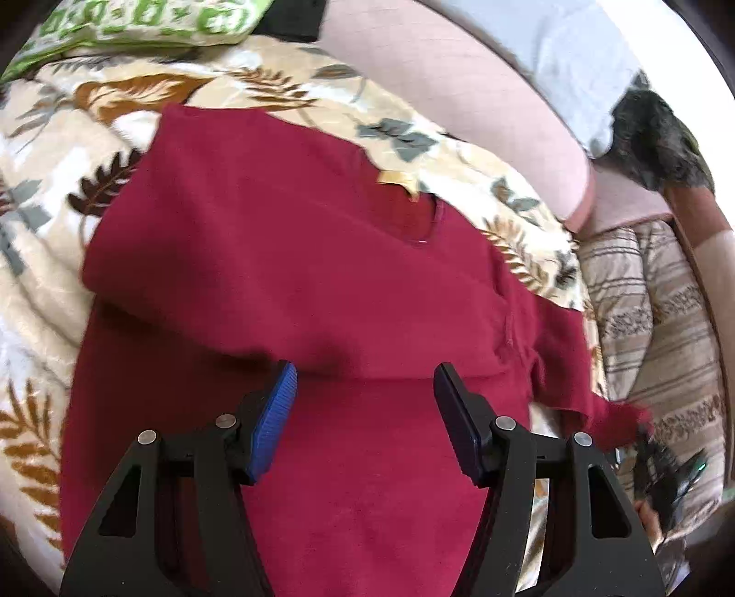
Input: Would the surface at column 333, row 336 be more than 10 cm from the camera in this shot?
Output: yes
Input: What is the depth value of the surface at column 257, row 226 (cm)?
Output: The surface at column 257, row 226 sits about 18.8 cm away.
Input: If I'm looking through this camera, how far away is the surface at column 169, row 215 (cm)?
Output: I'd say 15.0 cm.
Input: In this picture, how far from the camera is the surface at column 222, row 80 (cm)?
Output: Maybe 21.9 cm.
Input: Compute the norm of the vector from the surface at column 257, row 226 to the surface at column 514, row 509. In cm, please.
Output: That's roughly 20.7 cm.
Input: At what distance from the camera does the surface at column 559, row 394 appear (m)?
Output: 0.265 m.
